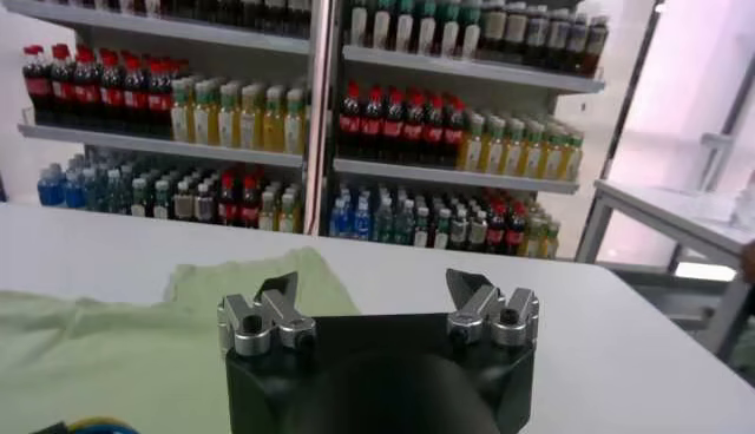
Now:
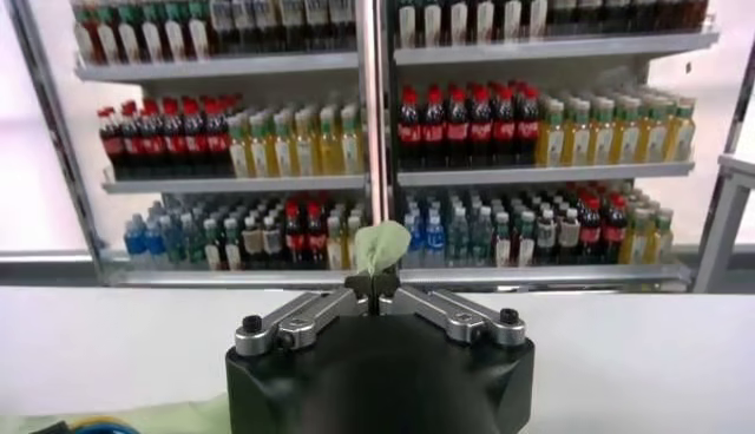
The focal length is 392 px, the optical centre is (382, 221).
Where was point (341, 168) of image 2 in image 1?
[281, 146]
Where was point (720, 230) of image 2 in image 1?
[589, 242]
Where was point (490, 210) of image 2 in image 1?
[413, 203]
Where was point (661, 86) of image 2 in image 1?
[562, 118]
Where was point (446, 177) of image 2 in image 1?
[378, 168]
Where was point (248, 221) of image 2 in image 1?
[181, 185]
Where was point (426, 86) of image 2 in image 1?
[369, 84]
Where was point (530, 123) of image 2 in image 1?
[455, 131]
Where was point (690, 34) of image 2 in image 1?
[586, 79]
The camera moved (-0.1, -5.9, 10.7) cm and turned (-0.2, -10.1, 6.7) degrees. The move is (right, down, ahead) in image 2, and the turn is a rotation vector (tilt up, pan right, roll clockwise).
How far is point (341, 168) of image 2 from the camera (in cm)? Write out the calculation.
In image 1: (281, 146)
Lens distortion: small
Corrected for the turn = (281, 146) rotated by (0.2, 10.1, -6.7) degrees = (344, 155)
Disparity in y = 155 − 168 = -13 px
Pixels from centre = 155 − 221 = -66 px
Depth = (focal length × move down − pixels from centre × move ahead) ÷ disparity = (392 × (-5.9) − (-66) × 10.7) ÷ (-13) = (-2312.8 − (-706.2)) ÷ (-13) = -1606.6 ÷ (-13) = 123.6 cm
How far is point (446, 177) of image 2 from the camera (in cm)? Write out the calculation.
In image 1: (378, 168)
Lens distortion: small
Corrected for the turn = (378, 168) rotated by (0.2, 10.1, -6.7) degrees = (441, 163)
Disparity in y = 163 − 177 = -14 px
Pixels from centre = 163 − 221 = -58 px
Depth = (focal length × move down − pixels from centre × move ahead) ÷ disparity = (392 × (-5.9) − (-58) × 10.7) ÷ (-14) = (-2312.8 − (-620.6)) ÷ (-14) = -1692.2 ÷ (-14) = 120.9 cm
